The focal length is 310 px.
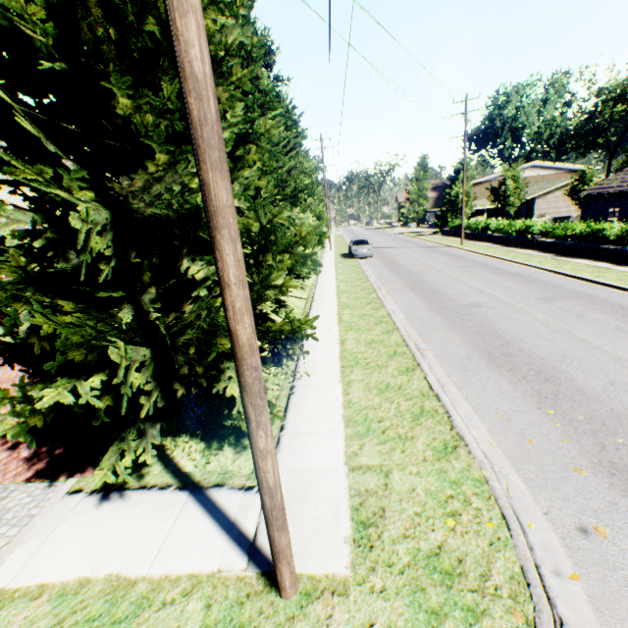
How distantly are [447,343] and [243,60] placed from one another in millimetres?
9584

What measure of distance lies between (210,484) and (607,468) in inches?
227

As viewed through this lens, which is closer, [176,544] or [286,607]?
[286,607]

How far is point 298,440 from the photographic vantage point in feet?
18.2

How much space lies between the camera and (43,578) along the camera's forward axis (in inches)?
145

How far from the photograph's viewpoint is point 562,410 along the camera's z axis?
5715 mm

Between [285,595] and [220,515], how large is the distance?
1.43 m

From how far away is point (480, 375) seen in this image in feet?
23.6

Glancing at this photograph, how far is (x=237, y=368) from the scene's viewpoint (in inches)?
97.7

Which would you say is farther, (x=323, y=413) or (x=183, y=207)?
(x=323, y=413)

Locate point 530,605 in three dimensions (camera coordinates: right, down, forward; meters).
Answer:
(2.04, 2.75, 2.96)

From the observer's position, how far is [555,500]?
4.05 m

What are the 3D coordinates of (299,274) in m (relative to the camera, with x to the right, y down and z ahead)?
(-0.47, -1.32, 10.46)

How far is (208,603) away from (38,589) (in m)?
2.06

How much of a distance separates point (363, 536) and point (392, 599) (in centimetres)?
69

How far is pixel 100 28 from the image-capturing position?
310 cm

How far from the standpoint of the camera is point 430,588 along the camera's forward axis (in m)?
3.18

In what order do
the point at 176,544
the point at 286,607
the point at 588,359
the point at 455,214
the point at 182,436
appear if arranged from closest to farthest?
the point at 286,607, the point at 176,544, the point at 182,436, the point at 588,359, the point at 455,214

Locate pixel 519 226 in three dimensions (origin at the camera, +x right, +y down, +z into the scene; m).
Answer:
(16.42, -7.01, 25.08)

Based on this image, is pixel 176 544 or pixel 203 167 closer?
pixel 203 167

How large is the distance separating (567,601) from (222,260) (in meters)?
4.49

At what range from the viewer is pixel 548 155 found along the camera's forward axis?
7088 centimetres

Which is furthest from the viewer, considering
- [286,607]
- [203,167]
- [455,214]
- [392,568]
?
[455,214]
